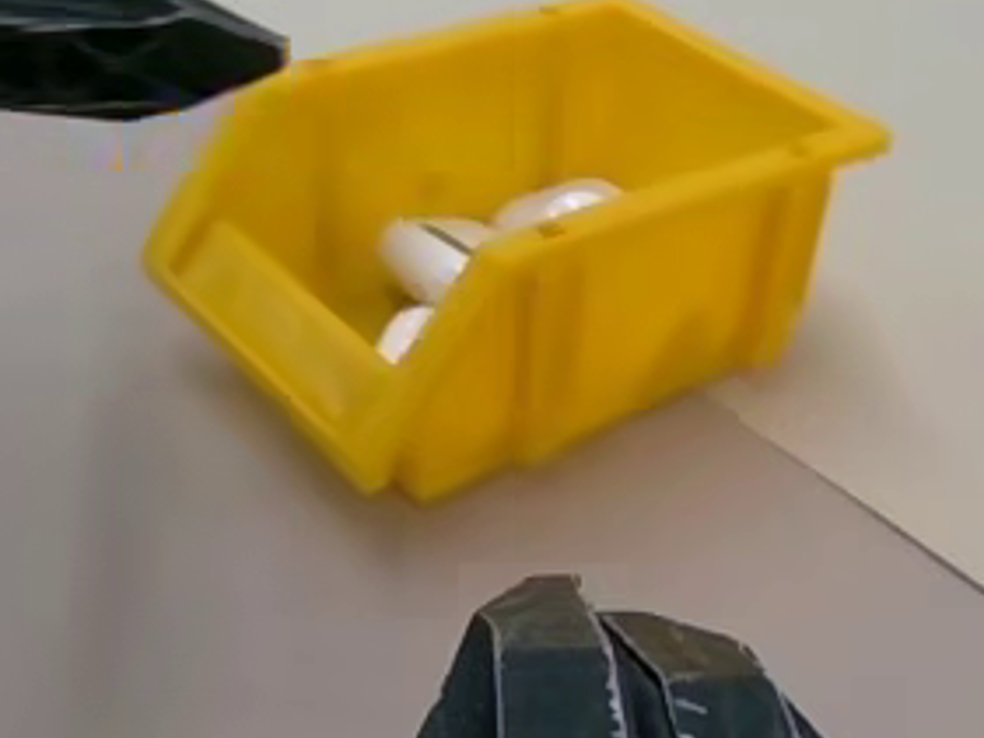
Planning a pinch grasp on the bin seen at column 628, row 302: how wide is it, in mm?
117 millimeters
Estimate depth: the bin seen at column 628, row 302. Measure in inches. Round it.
14 inches
